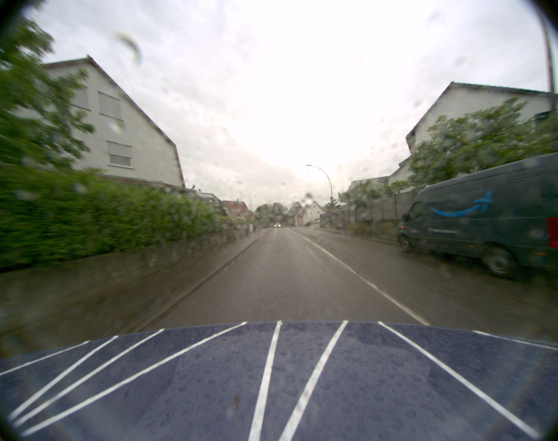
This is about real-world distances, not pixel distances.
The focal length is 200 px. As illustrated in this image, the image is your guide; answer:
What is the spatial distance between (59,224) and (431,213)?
9.38 m

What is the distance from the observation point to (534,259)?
389 cm

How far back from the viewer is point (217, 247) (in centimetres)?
1172

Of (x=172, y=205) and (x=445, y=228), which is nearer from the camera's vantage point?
(x=445, y=228)

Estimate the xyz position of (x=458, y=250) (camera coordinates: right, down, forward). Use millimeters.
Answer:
(5103, 799, 5609)

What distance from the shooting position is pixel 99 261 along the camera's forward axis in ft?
14.3

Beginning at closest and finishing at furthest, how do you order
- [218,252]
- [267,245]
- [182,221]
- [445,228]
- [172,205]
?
[445,228], [172,205], [182,221], [218,252], [267,245]

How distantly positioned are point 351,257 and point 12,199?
29.8 ft

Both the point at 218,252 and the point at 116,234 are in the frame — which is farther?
the point at 218,252

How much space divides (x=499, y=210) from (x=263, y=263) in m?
6.88

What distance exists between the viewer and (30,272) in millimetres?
3065

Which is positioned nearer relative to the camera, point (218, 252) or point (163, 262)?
point (163, 262)

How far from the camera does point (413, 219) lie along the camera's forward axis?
7630 mm

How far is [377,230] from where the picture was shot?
16648 millimetres

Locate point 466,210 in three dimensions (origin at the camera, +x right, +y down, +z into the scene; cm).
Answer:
(506, -33, 531)

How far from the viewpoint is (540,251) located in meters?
3.80

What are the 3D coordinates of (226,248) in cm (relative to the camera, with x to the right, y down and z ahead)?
(-330, 158, 1198)

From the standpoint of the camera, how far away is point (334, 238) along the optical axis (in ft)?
53.4

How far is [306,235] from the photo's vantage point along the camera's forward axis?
836 inches

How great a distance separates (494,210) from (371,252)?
503cm

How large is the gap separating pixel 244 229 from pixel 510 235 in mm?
19183

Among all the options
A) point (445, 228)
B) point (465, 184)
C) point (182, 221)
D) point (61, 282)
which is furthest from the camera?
point (182, 221)

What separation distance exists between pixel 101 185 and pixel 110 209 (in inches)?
33.8
